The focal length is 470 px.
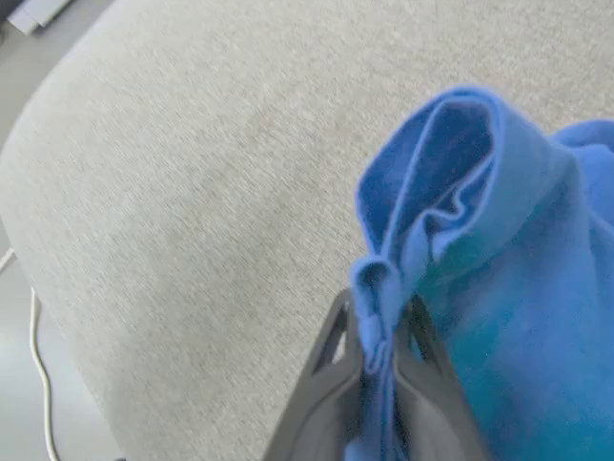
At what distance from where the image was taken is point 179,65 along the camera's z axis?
354 mm

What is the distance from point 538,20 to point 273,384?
218 millimetres

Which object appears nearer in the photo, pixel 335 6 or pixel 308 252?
pixel 308 252

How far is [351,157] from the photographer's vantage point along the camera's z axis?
0.235 m

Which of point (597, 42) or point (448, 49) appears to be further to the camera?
point (448, 49)

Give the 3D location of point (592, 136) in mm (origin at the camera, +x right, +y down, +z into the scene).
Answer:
(92, -31, 141)

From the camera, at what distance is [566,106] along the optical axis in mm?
192

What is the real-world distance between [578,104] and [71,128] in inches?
14.58

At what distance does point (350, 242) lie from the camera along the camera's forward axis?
214 mm

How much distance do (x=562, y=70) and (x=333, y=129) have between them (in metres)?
0.115

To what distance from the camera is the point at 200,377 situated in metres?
0.238

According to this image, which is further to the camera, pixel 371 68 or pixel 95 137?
pixel 95 137

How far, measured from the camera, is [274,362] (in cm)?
21.7

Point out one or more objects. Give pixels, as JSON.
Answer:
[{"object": "garment", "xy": [582, 330]}]

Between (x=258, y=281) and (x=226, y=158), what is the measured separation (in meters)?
0.083

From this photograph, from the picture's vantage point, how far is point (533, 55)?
0.697 ft

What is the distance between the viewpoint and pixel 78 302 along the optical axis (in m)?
0.306

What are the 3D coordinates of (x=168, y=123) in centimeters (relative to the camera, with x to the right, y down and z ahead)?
(-9.0, -7.0, 32.8)
